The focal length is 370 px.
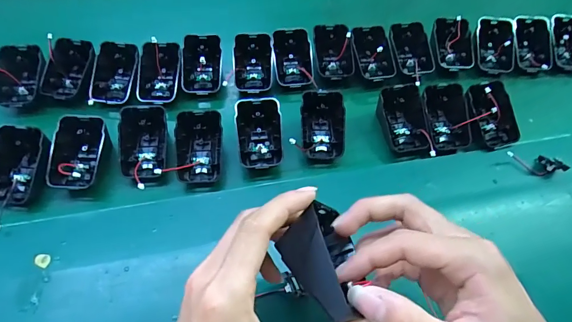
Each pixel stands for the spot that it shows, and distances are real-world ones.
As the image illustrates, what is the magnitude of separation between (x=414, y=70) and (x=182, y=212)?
315 mm

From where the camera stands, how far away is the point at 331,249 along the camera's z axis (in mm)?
251

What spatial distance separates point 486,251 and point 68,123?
0.363 m

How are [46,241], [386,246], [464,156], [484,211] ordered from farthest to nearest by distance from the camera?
[464,156]
[484,211]
[46,241]
[386,246]

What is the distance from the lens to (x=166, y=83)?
42.2 centimetres

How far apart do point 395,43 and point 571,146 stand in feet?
0.739

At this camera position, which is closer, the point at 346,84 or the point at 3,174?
the point at 3,174

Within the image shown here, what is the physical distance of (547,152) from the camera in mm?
388

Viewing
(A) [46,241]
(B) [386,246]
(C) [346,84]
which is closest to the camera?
(B) [386,246]

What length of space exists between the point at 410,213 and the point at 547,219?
206mm

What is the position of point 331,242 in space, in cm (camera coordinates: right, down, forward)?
(3.1, 5.5, 25.0)

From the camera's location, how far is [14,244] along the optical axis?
0.313 meters

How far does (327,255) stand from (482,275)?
0.265ft

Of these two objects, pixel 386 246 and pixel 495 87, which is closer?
pixel 386 246

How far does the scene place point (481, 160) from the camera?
0.381 m

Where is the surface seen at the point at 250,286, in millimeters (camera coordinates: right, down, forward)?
(-18, 64, 187)

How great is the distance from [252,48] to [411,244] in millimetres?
309

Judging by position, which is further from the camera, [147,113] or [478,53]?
[478,53]

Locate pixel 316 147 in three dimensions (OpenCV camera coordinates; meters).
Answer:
(0.031, -0.014, 0.385)

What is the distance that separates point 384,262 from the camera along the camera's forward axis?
0.693 feet

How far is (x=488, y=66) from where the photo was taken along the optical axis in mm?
474

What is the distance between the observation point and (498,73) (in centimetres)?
45.8

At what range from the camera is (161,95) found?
16.57 inches
